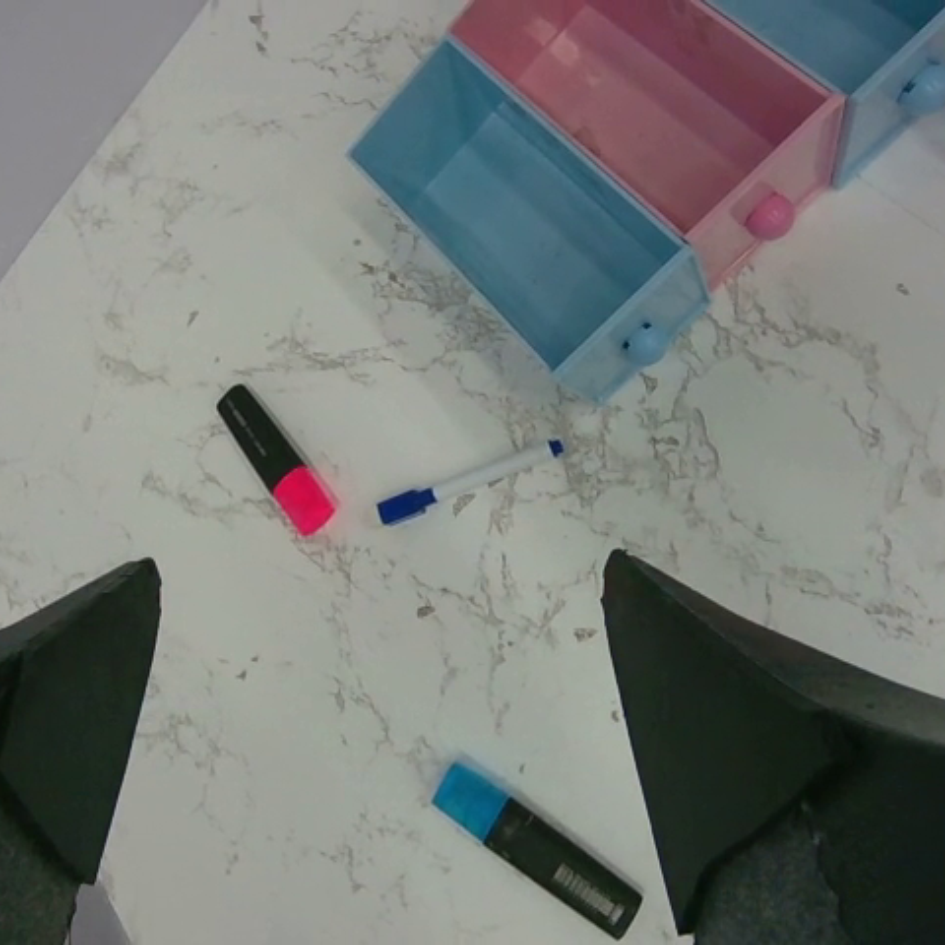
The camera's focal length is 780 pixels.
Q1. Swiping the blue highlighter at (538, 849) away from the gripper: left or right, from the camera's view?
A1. right

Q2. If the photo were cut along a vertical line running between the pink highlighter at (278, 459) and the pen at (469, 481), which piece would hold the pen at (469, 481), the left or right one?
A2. right

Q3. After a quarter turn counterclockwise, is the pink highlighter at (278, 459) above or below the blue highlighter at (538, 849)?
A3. below

